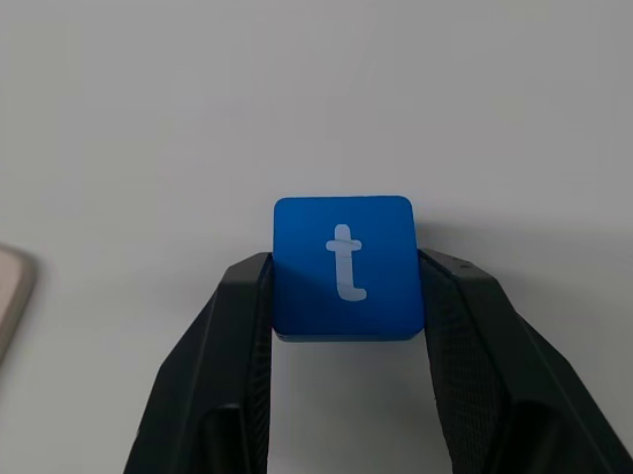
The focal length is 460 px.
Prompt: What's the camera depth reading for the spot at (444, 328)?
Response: Around 8.1 centimeters.

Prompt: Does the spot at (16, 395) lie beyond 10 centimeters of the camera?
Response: yes

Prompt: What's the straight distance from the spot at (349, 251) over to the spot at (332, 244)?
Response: It's about 0.4 centimeters.

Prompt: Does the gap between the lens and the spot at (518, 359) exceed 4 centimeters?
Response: yes

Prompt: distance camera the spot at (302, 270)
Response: About 9.4 centimeters.

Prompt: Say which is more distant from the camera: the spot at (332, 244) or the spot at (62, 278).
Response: The spot at (62, 278), it's more distant.

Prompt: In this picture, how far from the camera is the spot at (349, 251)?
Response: I'd say 9.6 centimeters.

